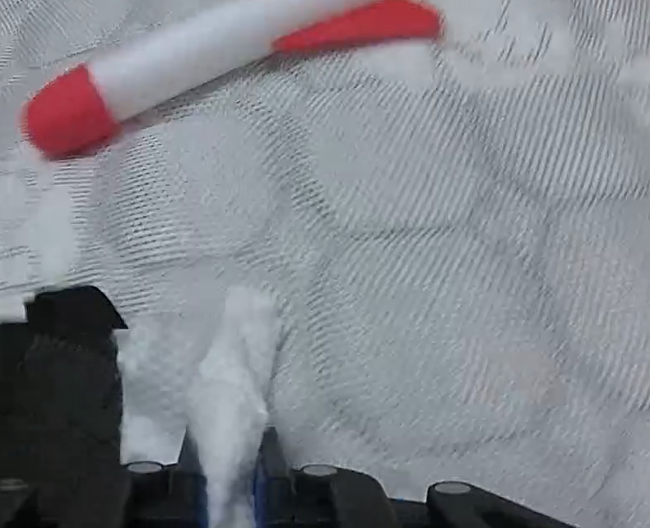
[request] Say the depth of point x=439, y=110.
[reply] 215 mm.
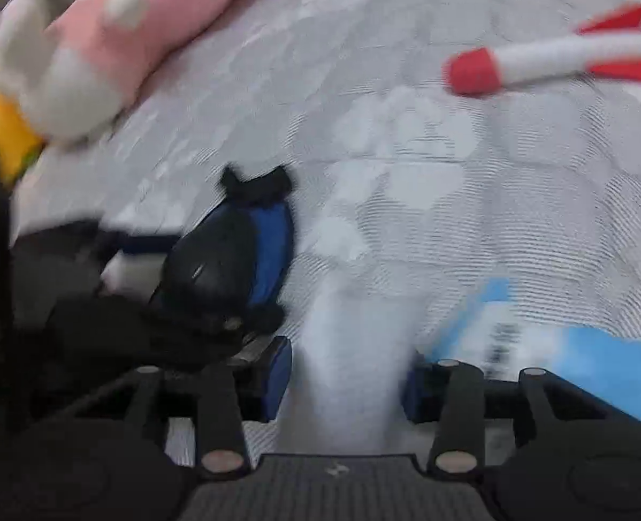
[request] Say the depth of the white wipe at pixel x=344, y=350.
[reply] 192 mm.
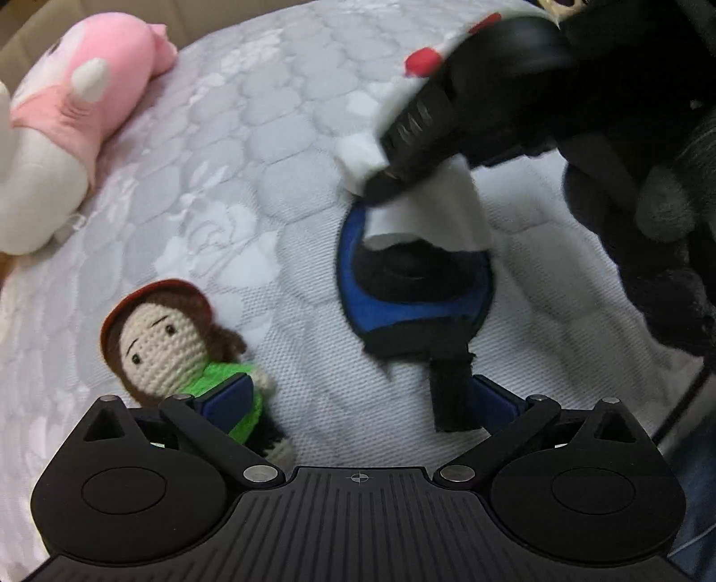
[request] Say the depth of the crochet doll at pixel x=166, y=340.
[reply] 148 mm.
